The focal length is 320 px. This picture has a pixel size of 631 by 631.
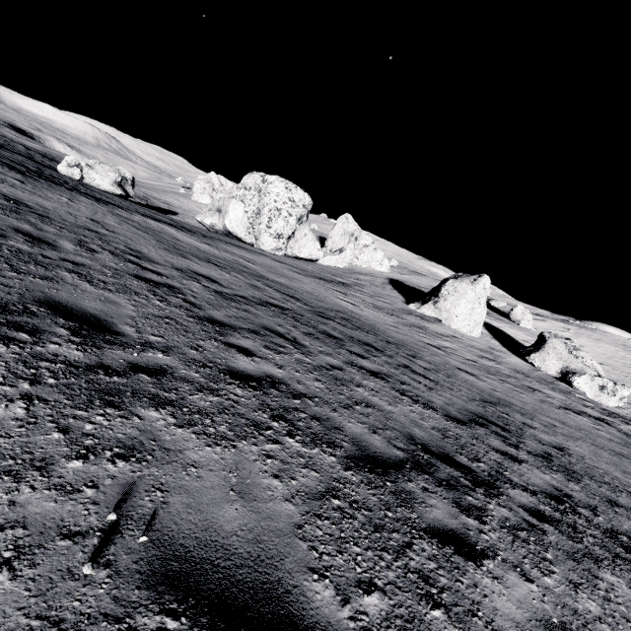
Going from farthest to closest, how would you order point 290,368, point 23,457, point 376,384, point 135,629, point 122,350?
point 376,384 → point 290,368 → point 122,350 → point 23,457 → point 135,629

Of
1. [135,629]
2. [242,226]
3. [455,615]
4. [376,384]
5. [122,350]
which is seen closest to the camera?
[135,629]

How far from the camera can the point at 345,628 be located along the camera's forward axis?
80.0 inches

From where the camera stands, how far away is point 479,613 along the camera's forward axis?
2.58 metres

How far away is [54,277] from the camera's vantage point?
526 cm

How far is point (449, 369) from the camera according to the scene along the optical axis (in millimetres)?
12742

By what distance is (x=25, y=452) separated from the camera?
7.38 feet

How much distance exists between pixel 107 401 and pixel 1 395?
2.49 feet

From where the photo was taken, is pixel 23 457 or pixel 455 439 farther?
pixel 455 439

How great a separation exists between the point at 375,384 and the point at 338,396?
1826mm

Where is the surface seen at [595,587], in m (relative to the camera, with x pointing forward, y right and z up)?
(3.62, 3.22, -3.12)

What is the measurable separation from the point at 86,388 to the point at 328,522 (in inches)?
104

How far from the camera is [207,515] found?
237 centimetres

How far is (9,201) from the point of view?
8.74m

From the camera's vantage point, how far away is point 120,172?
31922mm

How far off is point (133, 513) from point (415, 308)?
26.5 metres

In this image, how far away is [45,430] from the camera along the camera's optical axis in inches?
97.7

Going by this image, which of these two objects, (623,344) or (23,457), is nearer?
(23,457)

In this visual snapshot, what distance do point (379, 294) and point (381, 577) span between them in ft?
87.1

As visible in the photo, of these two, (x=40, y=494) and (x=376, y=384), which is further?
(x=376, y=384)

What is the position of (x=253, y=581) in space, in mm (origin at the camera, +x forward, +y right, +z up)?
(2064, -403, -1739)

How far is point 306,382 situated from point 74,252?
588 centimetres

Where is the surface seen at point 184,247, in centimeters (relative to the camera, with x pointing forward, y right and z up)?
(1366, -565, 292)
